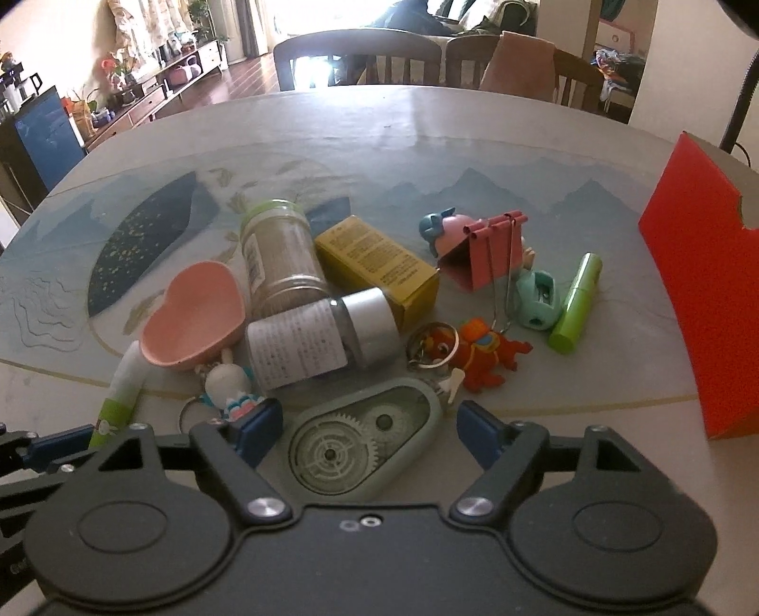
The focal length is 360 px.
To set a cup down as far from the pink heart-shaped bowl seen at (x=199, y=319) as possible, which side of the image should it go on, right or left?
right
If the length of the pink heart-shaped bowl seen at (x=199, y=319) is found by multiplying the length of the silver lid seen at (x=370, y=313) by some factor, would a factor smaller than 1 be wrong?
yes
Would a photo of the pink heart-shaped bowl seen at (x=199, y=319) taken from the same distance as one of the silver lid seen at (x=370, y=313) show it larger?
yes
